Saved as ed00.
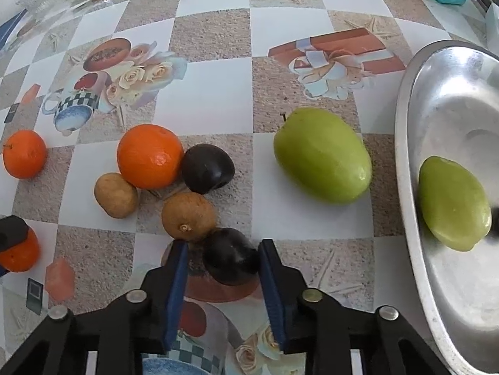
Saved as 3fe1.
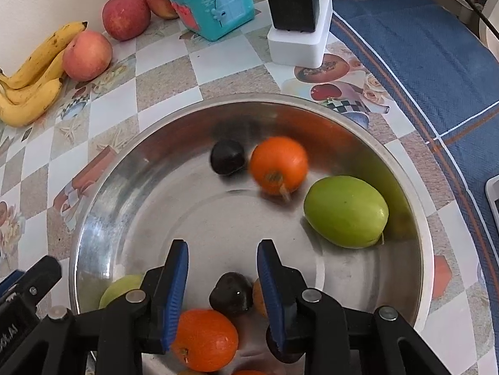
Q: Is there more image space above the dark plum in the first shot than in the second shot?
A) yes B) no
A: A
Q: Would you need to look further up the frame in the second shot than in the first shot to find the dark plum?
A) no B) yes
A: B
